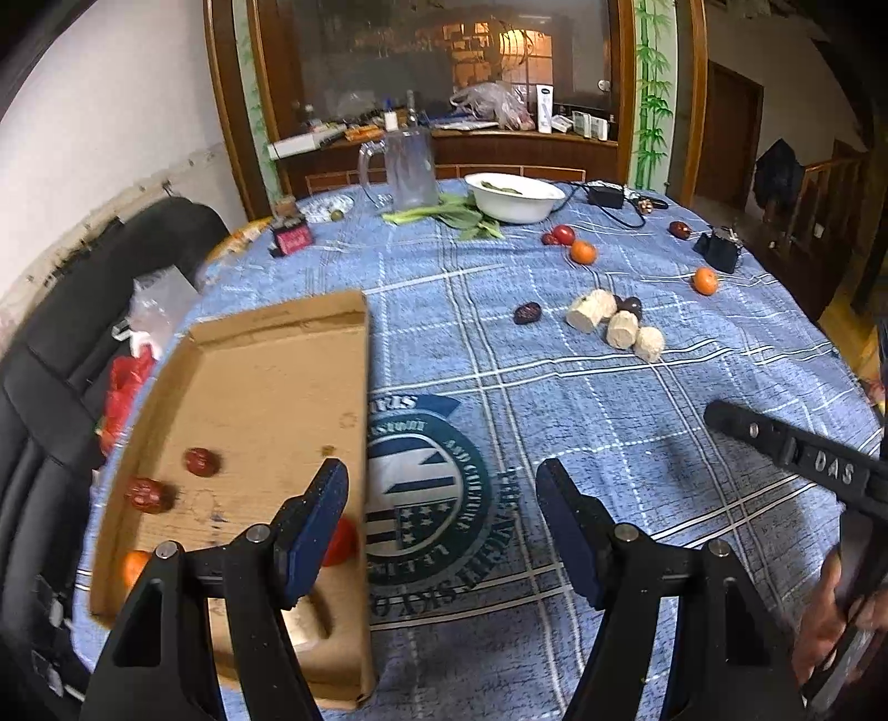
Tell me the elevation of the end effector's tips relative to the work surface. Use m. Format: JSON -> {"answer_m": 0.072}
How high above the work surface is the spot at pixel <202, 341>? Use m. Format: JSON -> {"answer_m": 0.019}
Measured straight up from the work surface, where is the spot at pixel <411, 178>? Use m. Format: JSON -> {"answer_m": 0.067}
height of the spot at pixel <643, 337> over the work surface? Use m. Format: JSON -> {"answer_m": 0.018}
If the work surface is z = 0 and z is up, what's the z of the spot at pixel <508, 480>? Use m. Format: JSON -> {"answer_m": 0.000}
